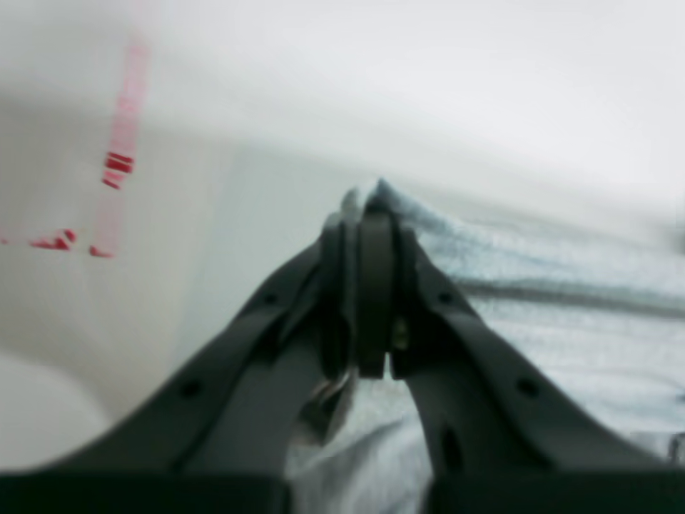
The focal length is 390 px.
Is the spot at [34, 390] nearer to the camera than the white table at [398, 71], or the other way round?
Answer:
spot at [34, 390]
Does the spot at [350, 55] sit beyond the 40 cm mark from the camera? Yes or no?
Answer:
no
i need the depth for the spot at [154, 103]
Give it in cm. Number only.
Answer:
18.5
